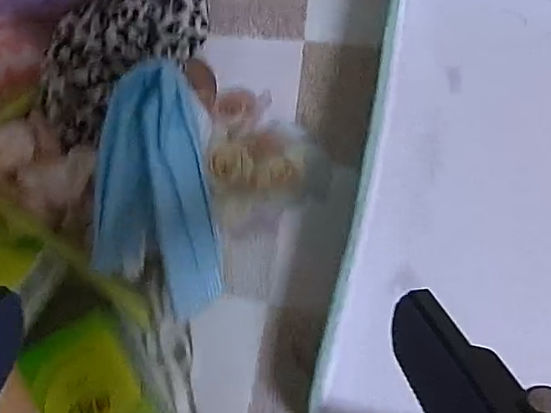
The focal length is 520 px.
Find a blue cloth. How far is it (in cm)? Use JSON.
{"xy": [157, 178], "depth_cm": 17.2}
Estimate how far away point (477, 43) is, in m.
0.219
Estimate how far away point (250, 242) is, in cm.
21.4
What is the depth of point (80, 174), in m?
0.199
